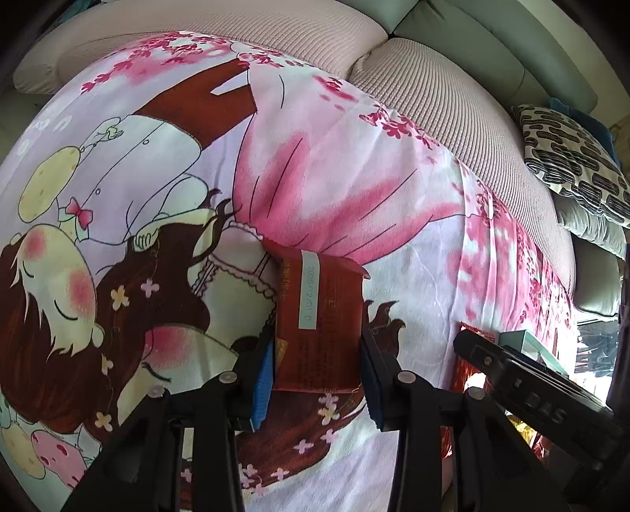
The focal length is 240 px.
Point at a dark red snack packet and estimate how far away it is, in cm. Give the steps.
Position in the image: (319, 327)
Opposite edges: (314, 252), (323, 393)
Span in the image = sqrt((323 - 314)^2 + (393 - 252)^2) = 141 px
Real span: about 6.7 cm
Distance from the camera = focal length * real span / span in the image = 240 * 6.7 / 141 = 11.4 cm
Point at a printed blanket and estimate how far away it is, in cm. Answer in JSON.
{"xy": [354, 189], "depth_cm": 15.9}
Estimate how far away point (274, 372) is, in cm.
10.2
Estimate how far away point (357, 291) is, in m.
0.114
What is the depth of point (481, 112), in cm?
29.9
